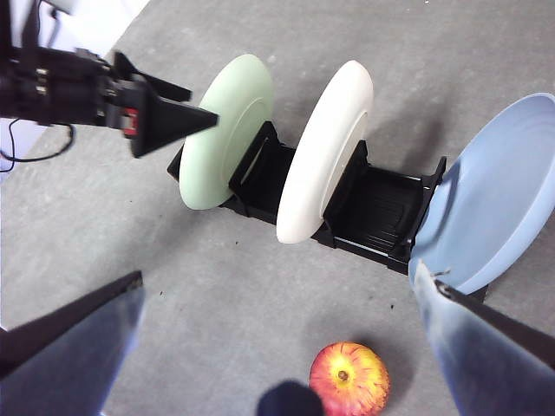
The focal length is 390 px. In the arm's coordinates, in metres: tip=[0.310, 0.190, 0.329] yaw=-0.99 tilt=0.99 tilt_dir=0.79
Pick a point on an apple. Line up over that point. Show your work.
Apple: pixel (350, 379)
Where the gripper would land: (369, 395)
Offset right in the image: about -0.015 m
Offset up in the image: about 0.013 m
Image right, in the arm's axes = (cos(yaw), sin(yaw)) = (cos(-0.99), sin(-0.99)) = (0.549, -0.836)
Image up, in the arm's axes = (-sin(yaw), cos(yaw)) = (0.836, 0.549)
Move = offset right * image right + offset up * image up = -0.015 * (0.549, -0.836) + 0.013 * (0.836, 0.549) = (0.003, 0.020) m
New position = tip + move = (0.310, 0.190) + (0.003, 0.020) = (0.313, 0.210) m
Length of the move = sqrt(0.003^2 + 0.020^2) = 0.02022 m
Already lined up (within 0.02 m)? 0.02022 >= 0.02, so no
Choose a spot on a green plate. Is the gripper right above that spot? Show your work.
Green plate: pixel (229, 130)
Where the gripper would land: (369, 395)
Offset right in the image: about -0.109 m
Offset up in the image: about 0.248 m
Image right, in the arm's axes = (cos(yaw), sin(yaw)) = (cos(-0.99), sin(-0.99)) = (0.549, -0.836)
Image up, in the arm's axes = (-sin(yaw), cos(yaw)) = (0.836, 0.549)
Move = offset right * image right + offset up * image up = -0.109 * (0.549, -0.836) + 0.248 * (0.836, 0.549) = (0.147, 0.227) m
New position = tip + move = (0.310, 0.190) + (0.147, 0.227) = (0.457, 0.417) m
Length of the move = sqrt(0.147^2 + 0.227^2) = 0.270 m
Lined up (within 0.02 m)? 0.270 >= 0.02, so no
